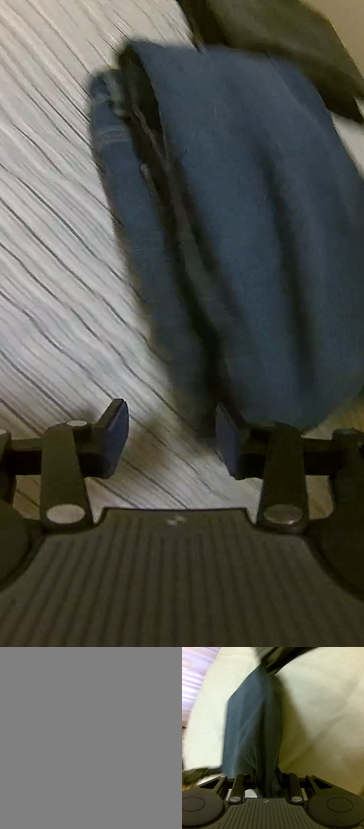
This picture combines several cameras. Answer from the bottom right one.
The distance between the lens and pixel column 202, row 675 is 1122 mm.
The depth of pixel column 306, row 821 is 36 mm.
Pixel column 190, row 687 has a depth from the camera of 1108 mm.
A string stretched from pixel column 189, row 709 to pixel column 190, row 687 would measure 392 mm.
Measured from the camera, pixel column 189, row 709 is 1317 mm away.
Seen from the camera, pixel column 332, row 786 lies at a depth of 63 mm.
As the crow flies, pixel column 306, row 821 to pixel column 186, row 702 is 1941 mm.
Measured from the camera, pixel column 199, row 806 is 38 mm away.
